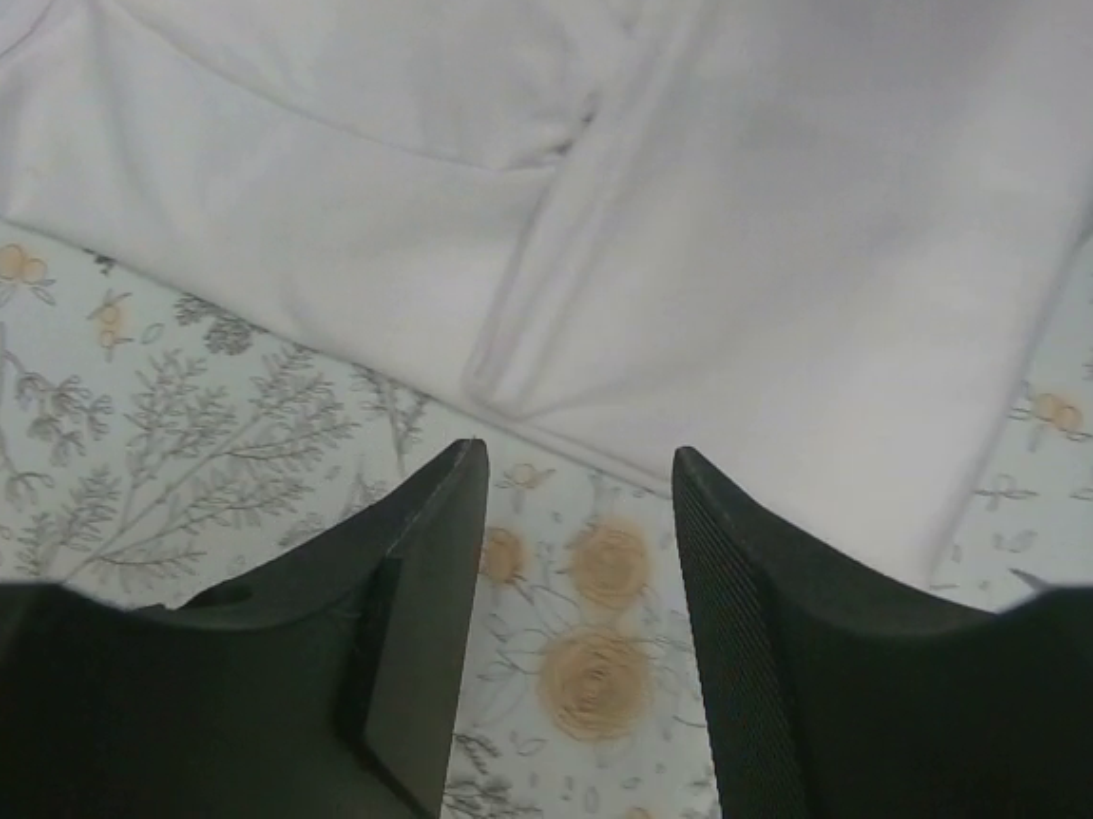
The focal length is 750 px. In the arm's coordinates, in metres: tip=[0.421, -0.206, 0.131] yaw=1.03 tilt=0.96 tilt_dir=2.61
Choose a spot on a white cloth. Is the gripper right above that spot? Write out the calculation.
White cloth: pixel (314, 114)
Going straight down, the gripper lands at: (578, 449)
Gap right in the image ≈ -0.098 m
Gap up in the image ≈ 0.121 m
Image right, in the arm's axes = (cos(yaw), sin(yaw)) = (cos(1.03), sin(1.03)) = (0.515, 0.857)
Image up, in the arm's axes = (-sin(yaw), cos(yaw)) = (-0.857, 0.515)
Move = gap right * image right + gap up * image up = -0.098 * (0.515, 0.857) + 0.121 * (-0.857, 0.515) = (-0.154, -0.022) m
New position = tip + move = (0.421, -0.206) + (-0.154, -0.022) = (0.267, -0.228) m
Distance to move = sqrt((-0.154)^2 + (-0.022)^2) = 0.156 m
Lined up (within 0.02 m)? 0.156 >= 0.02, so no
